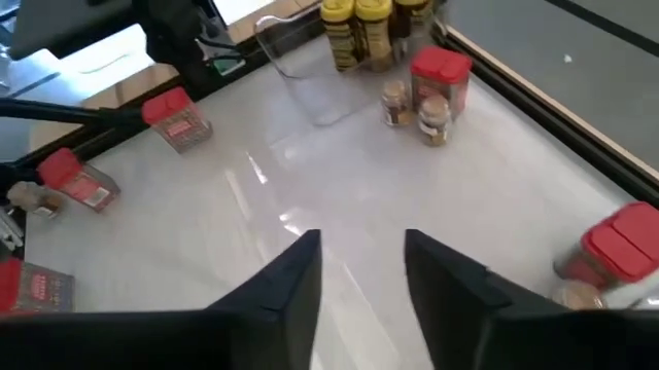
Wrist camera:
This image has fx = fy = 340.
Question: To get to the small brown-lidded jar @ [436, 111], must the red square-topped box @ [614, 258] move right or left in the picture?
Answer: Left

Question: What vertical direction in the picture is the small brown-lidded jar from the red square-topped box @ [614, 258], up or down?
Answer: Up

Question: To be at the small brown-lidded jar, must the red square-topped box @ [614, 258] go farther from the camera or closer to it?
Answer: Farther

